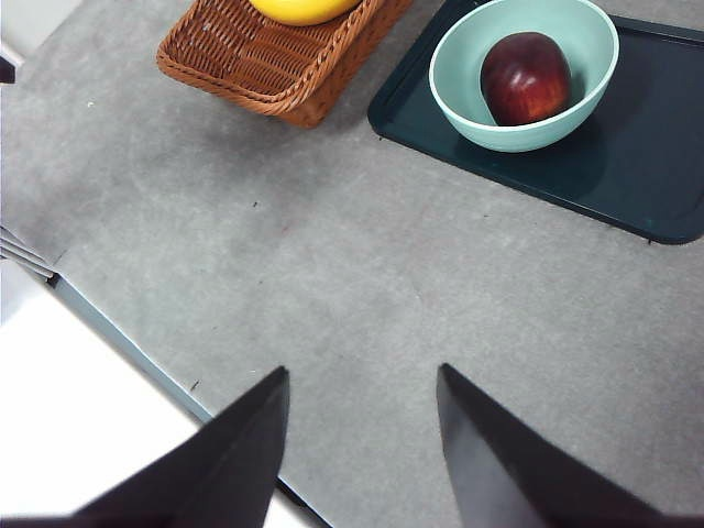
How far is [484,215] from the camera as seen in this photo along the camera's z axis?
1.171 ft

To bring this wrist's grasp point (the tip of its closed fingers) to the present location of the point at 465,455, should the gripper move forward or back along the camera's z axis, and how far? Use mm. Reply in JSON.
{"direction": "back", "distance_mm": 27}

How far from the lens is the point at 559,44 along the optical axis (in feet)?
1.17

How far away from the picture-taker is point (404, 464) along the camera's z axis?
30.4 centimetres

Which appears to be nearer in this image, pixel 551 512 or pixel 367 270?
pixel 551 512

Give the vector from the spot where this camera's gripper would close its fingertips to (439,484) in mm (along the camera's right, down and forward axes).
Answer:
(45, 101, 169)

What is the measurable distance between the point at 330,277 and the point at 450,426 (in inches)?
10.81

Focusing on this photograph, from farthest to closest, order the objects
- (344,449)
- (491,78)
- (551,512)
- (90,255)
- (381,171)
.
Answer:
(90,255)
(381,171)
(491,78)
(344,449)
(551,512)

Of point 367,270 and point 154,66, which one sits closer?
point 367,270

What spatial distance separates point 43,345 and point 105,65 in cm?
35.7

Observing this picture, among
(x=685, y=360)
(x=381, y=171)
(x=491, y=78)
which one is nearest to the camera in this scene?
(x=685, y=360)

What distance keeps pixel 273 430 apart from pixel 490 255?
264 mm

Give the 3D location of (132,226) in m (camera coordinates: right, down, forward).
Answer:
(-0.215, -0.034, 0.470)

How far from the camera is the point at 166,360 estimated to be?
1.286 feet

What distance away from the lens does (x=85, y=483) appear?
367 millimetres

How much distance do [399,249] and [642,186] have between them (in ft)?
0.54

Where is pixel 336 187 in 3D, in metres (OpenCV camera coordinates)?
(-0.021, -0.062, 0.411)

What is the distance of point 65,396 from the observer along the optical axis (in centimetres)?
40.8

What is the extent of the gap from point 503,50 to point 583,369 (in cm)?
21.4

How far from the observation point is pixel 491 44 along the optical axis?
37.5 cm

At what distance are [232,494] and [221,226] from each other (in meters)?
0.37

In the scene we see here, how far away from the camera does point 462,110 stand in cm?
37.3

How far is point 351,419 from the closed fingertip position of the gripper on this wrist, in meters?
0.21

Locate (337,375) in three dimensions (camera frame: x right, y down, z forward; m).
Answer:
(-0.016, 0.078, 0.341)

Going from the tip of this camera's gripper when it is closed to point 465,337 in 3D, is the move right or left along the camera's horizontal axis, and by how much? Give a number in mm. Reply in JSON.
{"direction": "right", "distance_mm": 68}

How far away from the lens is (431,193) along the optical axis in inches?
14.93

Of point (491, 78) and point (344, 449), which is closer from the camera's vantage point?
point (344, 449)
